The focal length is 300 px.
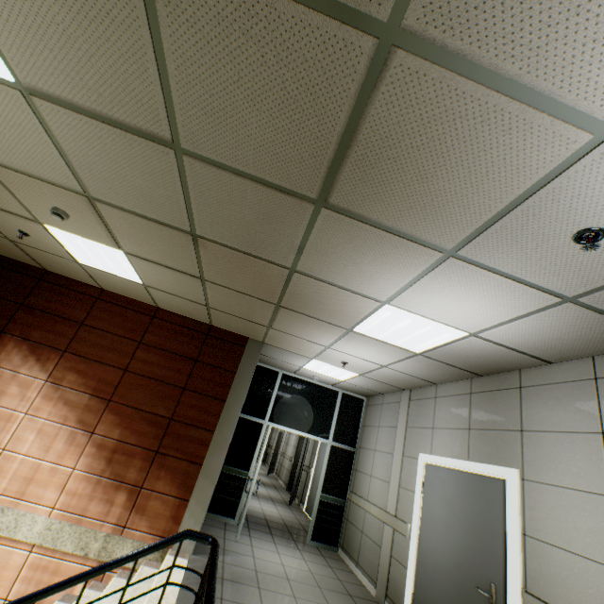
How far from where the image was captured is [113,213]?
2.96 metres

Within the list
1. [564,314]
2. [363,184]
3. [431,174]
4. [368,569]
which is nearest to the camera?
[431,174]

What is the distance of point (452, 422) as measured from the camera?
447 cm

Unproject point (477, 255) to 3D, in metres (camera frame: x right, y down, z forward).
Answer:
(1.22, -0.33, 2.11)

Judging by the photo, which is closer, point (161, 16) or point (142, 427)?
point (161, 16)

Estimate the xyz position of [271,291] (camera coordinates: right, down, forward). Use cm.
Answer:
(-36, -13, 356)

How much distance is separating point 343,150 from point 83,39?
1414mm

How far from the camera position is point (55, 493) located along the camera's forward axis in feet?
14.1

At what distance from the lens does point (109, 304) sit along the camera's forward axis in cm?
536

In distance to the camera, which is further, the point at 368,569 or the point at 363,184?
the point at 368,569

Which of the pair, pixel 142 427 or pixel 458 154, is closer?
pixel 458 154

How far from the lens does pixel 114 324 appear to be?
207 inches

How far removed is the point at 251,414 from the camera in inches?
278

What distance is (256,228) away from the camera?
2541mm

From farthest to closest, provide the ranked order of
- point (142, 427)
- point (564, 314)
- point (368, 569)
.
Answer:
point (368, 569), point (142, 427), point (564, 314)

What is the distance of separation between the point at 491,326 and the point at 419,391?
3.00m

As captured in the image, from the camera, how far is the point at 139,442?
15.5 feet

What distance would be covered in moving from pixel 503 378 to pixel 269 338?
350 cm

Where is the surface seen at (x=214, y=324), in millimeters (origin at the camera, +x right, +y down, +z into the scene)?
(-1588, 403, 5492)

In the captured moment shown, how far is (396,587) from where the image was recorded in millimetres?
4422

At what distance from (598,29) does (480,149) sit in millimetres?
501

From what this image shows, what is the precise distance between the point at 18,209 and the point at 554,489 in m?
6.32

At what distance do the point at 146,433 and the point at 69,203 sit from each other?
3.54 m
